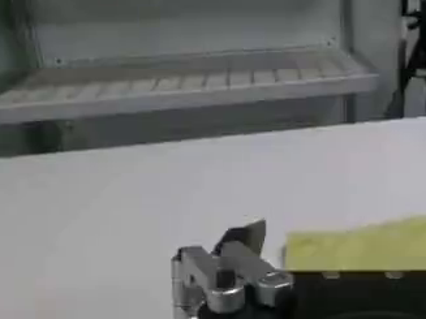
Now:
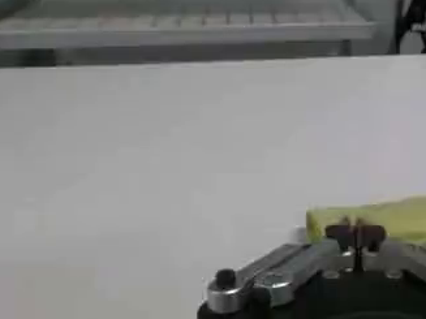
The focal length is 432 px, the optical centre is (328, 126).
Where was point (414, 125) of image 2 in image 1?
[425, 207]
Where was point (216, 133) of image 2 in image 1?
[208, 230]
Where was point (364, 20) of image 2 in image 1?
[366, 71]
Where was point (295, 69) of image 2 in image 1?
[294, 142]
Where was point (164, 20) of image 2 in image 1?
[165, 83]
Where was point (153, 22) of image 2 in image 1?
[153, 86]
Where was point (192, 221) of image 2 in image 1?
out of view
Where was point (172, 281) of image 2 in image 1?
out of view
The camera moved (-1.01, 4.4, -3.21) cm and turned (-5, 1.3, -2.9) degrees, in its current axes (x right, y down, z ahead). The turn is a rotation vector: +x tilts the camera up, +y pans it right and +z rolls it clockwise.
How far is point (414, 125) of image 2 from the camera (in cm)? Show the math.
Same point in image 1: (425, 207)
Lens distortion: small
With the camera's turn undone = (425, 207) rotated by (5, -1.3, 2.9) degrees = (410, 173)
Disparity in y = 173 - 125 = 48 px
Pixels from centre = 173 - 126 = 47 px
Depth = (focal length × move down - pixels from centre × move ahead) / disparity = (432 × 4.4 - 47 × (-3.21)) / 48 = (1900.8 - (-150.87)) / 48 = 2051.67 / 48 = 42.7 cm
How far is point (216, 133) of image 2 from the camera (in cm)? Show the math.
Same point in image 1: (208, 230)
Lens distortion: small
With the camera's turn undone = (208, 230) rotated by (5, -1.3, 2.9) degrees = (195, 185)
Disparity in y = 185 - 133 = 52 px
Pixels from centre = 185 - 126 = 59 px
Depth = (focal length × move down - pixels from centre × move ahead) / disparity = (432 × 4.4 - 59 × (-3.21)) / 52 = (1900.8 - (-189.39)) / 52 = 2090.19 / 52 = 40.2 cm
